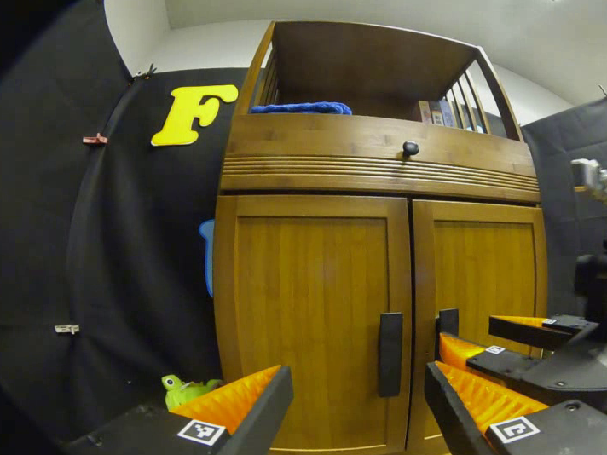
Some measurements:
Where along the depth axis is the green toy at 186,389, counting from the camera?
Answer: 417 mm
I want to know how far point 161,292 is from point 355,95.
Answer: 969 mm
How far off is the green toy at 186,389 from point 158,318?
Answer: 392 mm
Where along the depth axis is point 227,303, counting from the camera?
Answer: 355 mm
